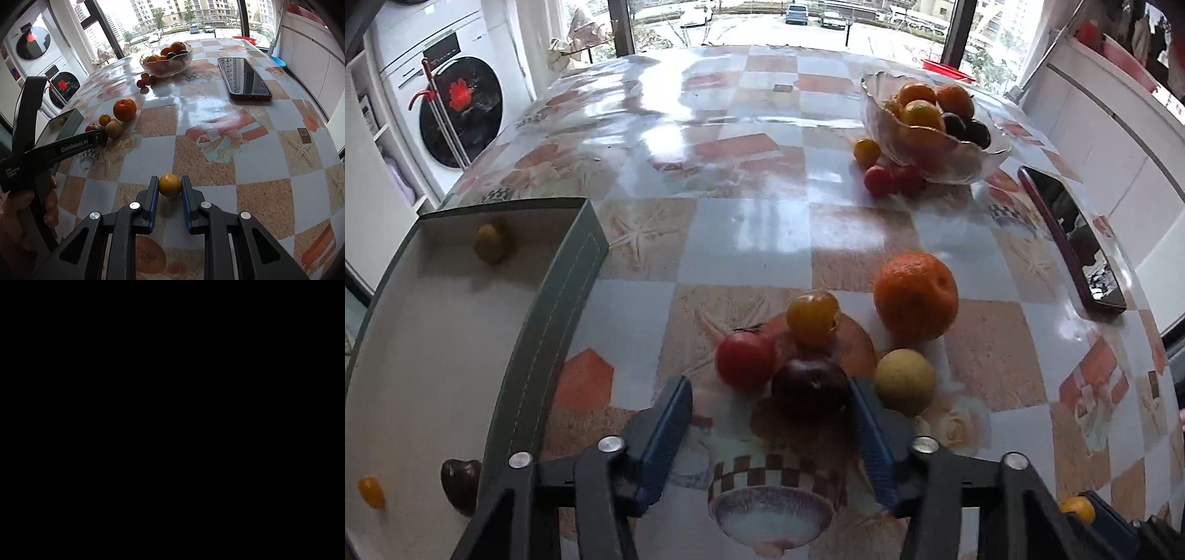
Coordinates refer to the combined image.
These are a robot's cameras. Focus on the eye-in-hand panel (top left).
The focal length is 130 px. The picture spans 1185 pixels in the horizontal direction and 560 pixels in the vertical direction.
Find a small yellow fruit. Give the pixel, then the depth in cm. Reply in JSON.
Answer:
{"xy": [169, 185], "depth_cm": 10.6}

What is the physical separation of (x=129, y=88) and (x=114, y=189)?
23.0 centimetres

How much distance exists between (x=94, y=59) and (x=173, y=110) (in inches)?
74.03

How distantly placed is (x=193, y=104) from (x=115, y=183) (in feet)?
0.503

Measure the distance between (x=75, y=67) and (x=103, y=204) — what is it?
198.9 cm

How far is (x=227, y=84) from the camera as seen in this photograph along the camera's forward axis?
184 millimetres

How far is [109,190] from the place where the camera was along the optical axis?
146 mm

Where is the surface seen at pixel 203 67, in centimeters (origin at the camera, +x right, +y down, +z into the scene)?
(7.6, -17.7, 25.0)

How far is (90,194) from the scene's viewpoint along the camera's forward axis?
151 mm

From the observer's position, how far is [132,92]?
0.864 ft

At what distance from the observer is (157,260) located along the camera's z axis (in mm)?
90

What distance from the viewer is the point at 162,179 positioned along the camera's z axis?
0.110 metres

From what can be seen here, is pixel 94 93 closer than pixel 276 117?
No

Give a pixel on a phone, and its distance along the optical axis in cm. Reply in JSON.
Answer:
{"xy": [244, 78], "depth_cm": 18.3}

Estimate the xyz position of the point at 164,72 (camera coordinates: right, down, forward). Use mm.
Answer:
(-10, -155, 243)

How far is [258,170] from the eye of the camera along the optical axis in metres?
0.111

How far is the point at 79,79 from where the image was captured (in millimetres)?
1330

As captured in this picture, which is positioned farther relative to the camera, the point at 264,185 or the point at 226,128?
the point at 226,128

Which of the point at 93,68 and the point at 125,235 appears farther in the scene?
the point at 93,68
